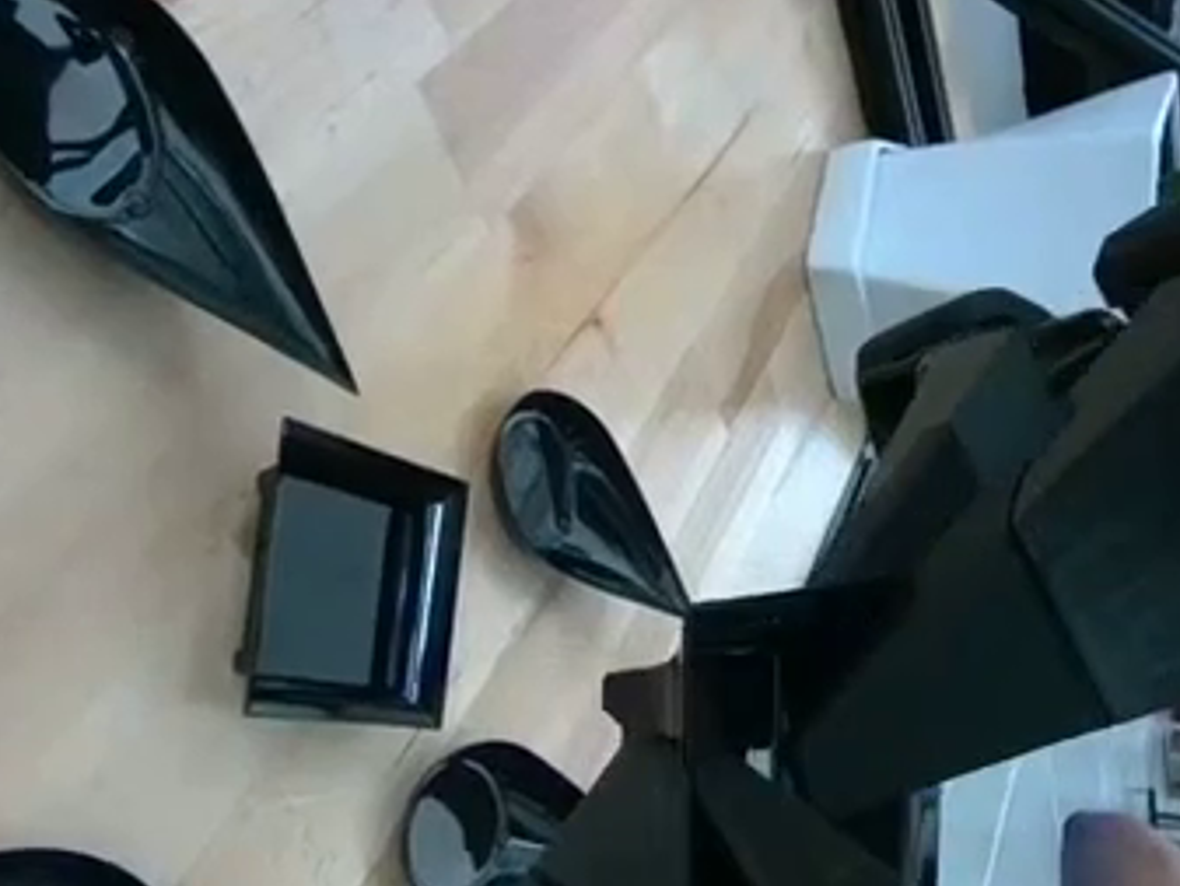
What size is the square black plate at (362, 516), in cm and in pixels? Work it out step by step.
True size: about 6.1 cm
Edges: (337, 718), (369, 450)
Apparent size = sqrt((369 - 337)^2 + (718 - 450)^2) = 270 px
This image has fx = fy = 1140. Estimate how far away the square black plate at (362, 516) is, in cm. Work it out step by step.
Depth = focal length * true size / apparent size = 1140 * 6.1 / 270 = 25.8 cm
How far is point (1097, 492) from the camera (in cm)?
12.7
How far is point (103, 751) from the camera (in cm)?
21.9
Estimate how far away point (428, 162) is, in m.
0.292
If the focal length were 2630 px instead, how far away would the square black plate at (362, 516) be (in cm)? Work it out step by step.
Depth = focal length * true size / apparent size = 2630 * 6.1 / 270 = 59.4 cm
